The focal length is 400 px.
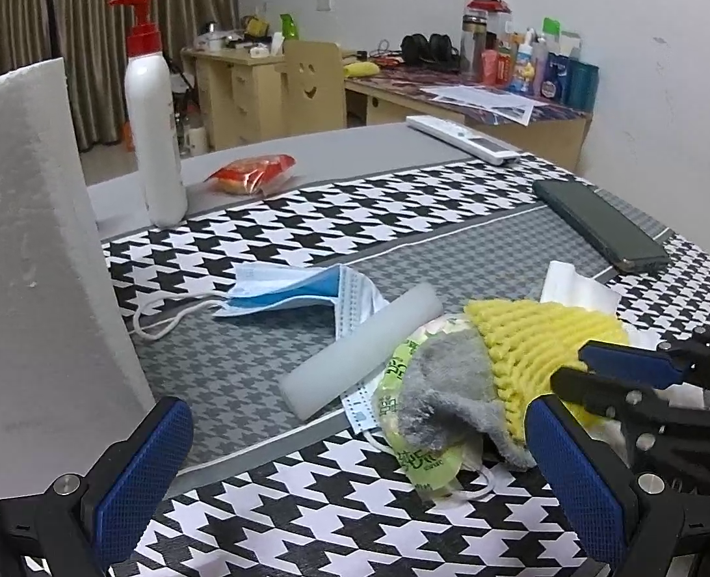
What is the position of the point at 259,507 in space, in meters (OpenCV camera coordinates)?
(-0.040, 0.090, 0.144)

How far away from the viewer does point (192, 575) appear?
116 millimetres

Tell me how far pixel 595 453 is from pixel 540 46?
125.3 cm

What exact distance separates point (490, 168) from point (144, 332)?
412 mm

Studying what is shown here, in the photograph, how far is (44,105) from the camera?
0.067 meters

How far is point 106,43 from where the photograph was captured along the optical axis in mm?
2444

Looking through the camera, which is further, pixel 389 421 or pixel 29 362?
pixel 389 421

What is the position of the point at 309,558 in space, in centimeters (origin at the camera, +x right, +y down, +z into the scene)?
(-1.7, 10.4, 12.8)

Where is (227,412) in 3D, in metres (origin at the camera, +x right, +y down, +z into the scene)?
(-0.062, 0.060, 0.182)

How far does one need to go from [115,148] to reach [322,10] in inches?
83.08

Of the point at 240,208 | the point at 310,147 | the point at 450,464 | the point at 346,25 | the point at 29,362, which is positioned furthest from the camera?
the point at 346,25

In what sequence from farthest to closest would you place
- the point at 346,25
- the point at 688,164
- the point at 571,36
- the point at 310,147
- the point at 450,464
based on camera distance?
1. the point at 346,25
2. the point at 571,36
3. the point at 688,164
4. the point at 310,147
5. the point at 450,464

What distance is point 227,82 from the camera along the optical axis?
86.25 inches

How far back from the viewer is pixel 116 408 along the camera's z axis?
0.121 metres

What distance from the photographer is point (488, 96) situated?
0.855 meters

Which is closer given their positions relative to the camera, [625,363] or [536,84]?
[625,363]

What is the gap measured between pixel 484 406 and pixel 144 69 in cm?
32.0

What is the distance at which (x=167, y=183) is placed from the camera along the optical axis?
29.6 centimetres

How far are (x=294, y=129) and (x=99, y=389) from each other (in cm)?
131.2

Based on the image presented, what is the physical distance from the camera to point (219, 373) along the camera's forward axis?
0.200 m

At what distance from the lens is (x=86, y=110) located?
2.676 metres

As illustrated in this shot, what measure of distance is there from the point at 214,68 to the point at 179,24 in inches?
51.64

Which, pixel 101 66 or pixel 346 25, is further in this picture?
pixel 101 66
